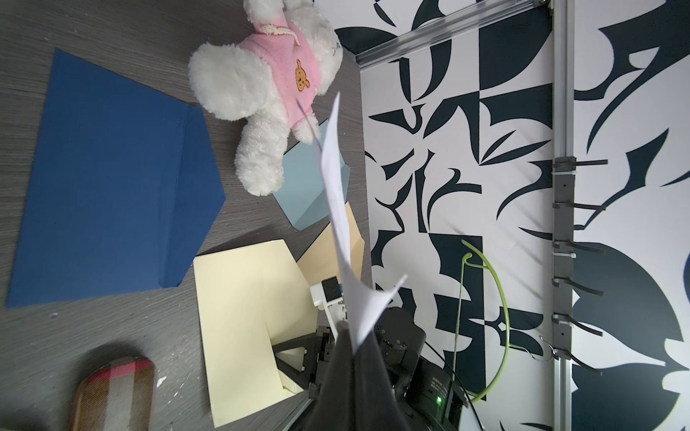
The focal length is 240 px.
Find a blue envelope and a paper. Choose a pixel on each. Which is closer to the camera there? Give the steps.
Blue envelope: pixel (125, 199), depth ~ 26.4 cm
Paper: pixel (257, 310), depth ~ 37.1 cm
Depths: 26.4 < 37.1
Closer: blue envelope
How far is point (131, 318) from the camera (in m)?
0.268
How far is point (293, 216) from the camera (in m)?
0.463
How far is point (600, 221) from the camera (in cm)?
47.9
